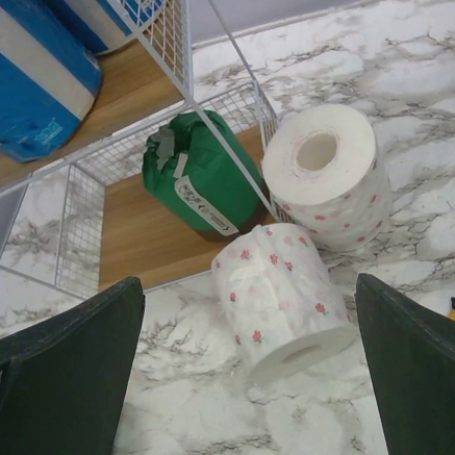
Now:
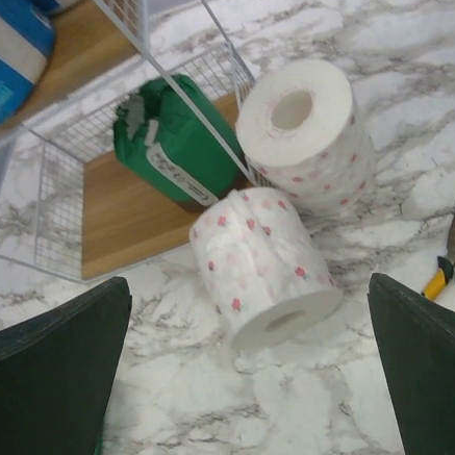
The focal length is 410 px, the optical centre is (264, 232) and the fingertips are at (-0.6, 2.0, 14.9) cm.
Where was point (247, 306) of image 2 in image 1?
[268, 338]
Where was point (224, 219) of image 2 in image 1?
[247, 252]
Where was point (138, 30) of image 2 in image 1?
[184, 77]
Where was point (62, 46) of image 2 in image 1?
[109, 86]
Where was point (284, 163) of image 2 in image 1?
[308, 202]
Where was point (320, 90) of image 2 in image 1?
[344, 134]
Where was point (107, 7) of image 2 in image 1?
[159, 57]
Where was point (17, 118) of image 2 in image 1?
[62, 151]
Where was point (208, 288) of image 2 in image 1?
[228, 319]
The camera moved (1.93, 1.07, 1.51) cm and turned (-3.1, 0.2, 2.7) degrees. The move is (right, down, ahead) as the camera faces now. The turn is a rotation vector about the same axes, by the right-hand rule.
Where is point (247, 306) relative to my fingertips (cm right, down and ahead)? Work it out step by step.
Same point in image 1: (268, 338)
Lens distortion: small
With the camera's turn undone = (268, 338) rotated by (3.1, -0.2, -2.7) degrees = (271, 314)
Disparity in x = 271 - 247 = 24 px
Pixels from centre = 271 - 264 = 7 px
Depth = (focal length * move right - pixels from centre * move ahead) / disparity = (410 * 1.93 - 7 * 1.51) / 24 = (791.3 - 10.57) / 24 = 780.73 / 24 = 32.5 cm
Right of the camera = (x - centre x) * depth / focal length = (247 - 264) * 32.5 / 410 = -1.3 cm
Down from the camera = (y - centre y) * depth / focal length = (306 - 232) * 32.5 / 410 = 5.9 cm
Offset = (right, down, depth) - fingertips = (-1.3, 5.9, 32.5) - (-0.6, 2.0, 14.9) = (-0.7, 3.9, 17.6) cm
Between the fingers? no
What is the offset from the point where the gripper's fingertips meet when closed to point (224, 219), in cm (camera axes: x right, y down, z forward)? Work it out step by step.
Same point in image 1: (247, 252)
Lens distortion: small
With the camera's turn undone = (247, 252) rotated by (3.1, -0.2, -2.7) degrees = (246, 231)
Disparity in x = 246 - 224 = 22 px
Pixels from centre = 246 - 264 = -18 px
Depth = (focal length * move right - pixels from centre * move ahead) / disparity = (410 * 1.93 - (-18) * 1.51) / 22 = (791.3 - (-27.18)) / 22 = 818.48 / 22 = 37.2 cm
Right of the camera = (x - centre x) * depth / focal length = (224 - 264) * 37.2 / 410 = -3.6 cm
Down from the camera = (y - centre y) * depth / focal length = (219 - 232) * 37.2 / 410 = -1.2 cm
Offset = (right, down, depth) - fingertips = (-3.6, -1.2, 37.2) - (-0.6, 2.0, 14.9) = (-3.0, -3.2, 22.3) cm
Between the fingers? no
